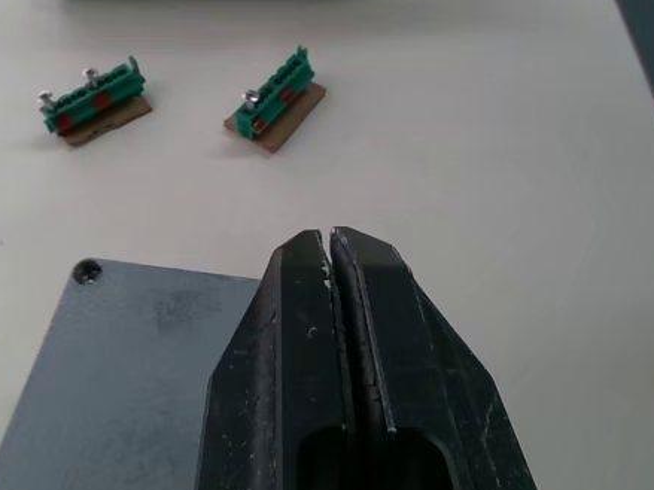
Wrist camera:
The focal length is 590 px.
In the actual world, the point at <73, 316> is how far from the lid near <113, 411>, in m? 0.03 m
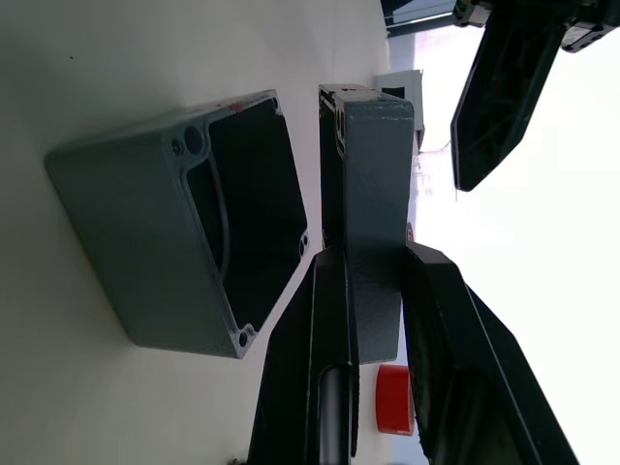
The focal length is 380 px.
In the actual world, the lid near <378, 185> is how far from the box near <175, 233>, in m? 0.05 m
